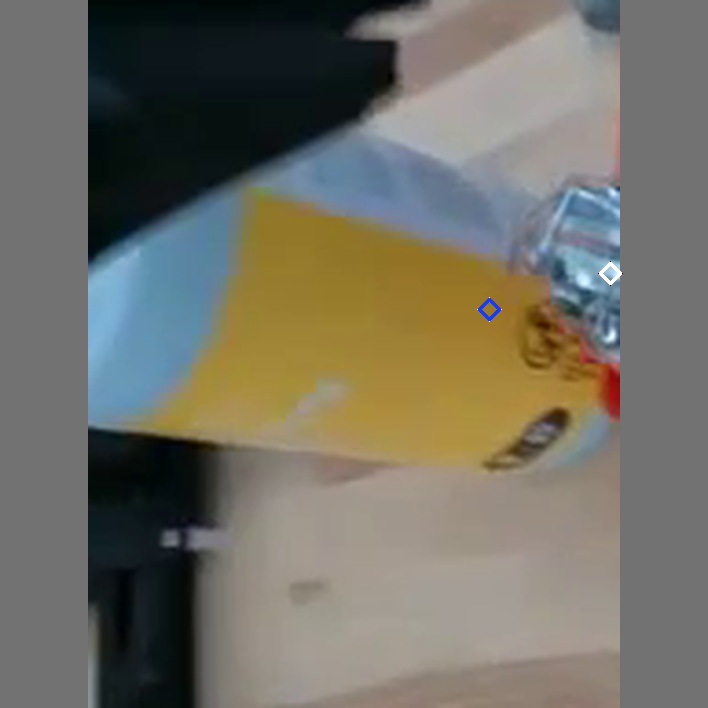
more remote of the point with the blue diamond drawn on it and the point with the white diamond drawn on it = the point with the blue diamond drawn on it
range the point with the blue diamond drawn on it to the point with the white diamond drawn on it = 25.8 cm
